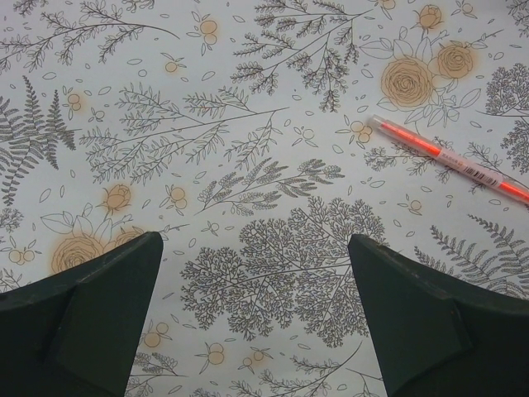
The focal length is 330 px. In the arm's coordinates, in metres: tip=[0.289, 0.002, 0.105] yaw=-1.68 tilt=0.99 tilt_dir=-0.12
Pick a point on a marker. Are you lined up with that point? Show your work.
Marker: at (483, 175)
Going straight down, the gripper lands at: (255, 239)
Gap right in the image ~ 0.162 m
Gap up in the image ~ 0.045 m
Image right, in the arm's axes = (cos(yaw), sin(yaw)) = (cos(-1.68), sin(-1.68)) = (-0.109, -0.994)
Image up, in the arm's axes = (-sin(yaw), cos(yaw)) = (0.994, -0.109)
Move = gap right * image right + gap up * image up = 0.162 * (-0.109, -0.994) + 0.045 * (0.994, -0.109) = (0.027, -0.166) m
Target = tip + move = (0.289, 0.002) + (0.027, -0.166) = (0.316, -0.164) m
Length of the move = sqrt(0.027**2 + (-0.166)**2) = 0.168 m
Lined up (within 0.02 m)? 0.168 >= 0.02, so no
